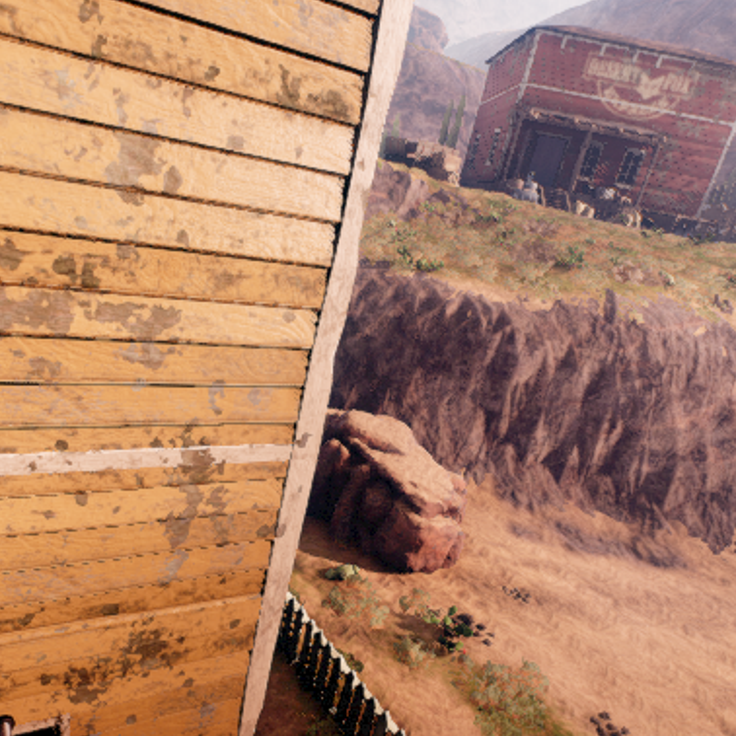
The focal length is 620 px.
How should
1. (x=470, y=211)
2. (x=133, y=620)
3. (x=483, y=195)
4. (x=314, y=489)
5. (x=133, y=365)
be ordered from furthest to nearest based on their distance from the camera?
1. (x=483, y=195)
2. (x=470, y=211)
3. (x=314, y=489)
4. (x=133, y=620)
5. (x=133, y=365)

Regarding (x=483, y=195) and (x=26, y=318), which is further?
(x=483, y=195)

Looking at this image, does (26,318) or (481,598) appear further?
(481,598)

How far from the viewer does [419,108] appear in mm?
60133

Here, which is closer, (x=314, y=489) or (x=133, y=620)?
(x=133, y=620)

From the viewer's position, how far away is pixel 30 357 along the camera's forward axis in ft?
8.45

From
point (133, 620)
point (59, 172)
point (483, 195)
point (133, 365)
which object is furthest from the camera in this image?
point (483, 195)

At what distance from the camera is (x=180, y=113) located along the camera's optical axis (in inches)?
105

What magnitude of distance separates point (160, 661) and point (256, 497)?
3.97ft

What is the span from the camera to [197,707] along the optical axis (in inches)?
149

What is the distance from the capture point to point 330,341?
3.43m

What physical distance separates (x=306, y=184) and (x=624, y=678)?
10396 mm

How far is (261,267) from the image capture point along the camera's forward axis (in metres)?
3.10

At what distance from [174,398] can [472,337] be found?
15.5 metres

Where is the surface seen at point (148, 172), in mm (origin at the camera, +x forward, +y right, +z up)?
(2659, -929, 804)

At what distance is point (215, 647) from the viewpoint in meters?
3.69

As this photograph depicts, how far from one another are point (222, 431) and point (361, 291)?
53.5 ft

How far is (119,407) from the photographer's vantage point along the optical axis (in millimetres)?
2874

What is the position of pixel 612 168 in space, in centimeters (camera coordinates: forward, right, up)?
(3327, 1118, 904)

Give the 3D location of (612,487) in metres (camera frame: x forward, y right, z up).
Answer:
(16.92, 6.22, -3.22)

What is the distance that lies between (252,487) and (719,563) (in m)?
15.3

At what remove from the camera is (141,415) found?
2944 mm

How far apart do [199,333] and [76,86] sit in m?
1.10
